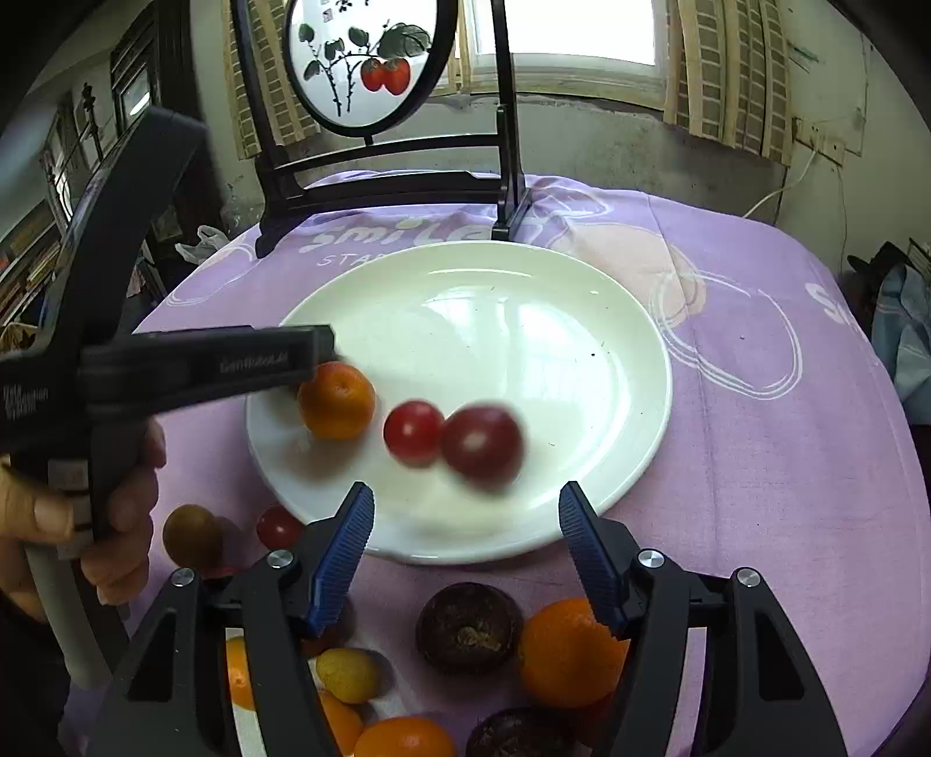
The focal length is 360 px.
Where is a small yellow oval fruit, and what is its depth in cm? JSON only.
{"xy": [347, 674], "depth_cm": 10.5}
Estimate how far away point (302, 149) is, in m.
0.942
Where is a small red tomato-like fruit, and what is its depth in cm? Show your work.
Location: (413, 432)
Edge pixels: (408, 466), (416, 400)
Span in pixels = sqrt((416 - 408)**2 + (466 - 400)**2) = 66 px
Physical span ~ 3.2 cm
Depth = focal length * physical span / span in pixels = 360 * 3.2 / 66 = 17.5 cm
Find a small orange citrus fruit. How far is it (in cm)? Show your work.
Location: (335, 400)
Edge pixels: (335, 441), (337, 361)
Span in pixels = sqrt((337 - 335)**2 + (441 - 361)**2) = 80 px
Physical span ~ 4.3 cm
Depth = focal length * physical span / span in pixels = 360 * 4.3 / 80 = 19.4 cm
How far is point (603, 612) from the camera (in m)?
0.072
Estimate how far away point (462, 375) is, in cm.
22.4
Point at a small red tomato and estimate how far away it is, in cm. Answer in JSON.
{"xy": [279, 528], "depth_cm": 14.8}
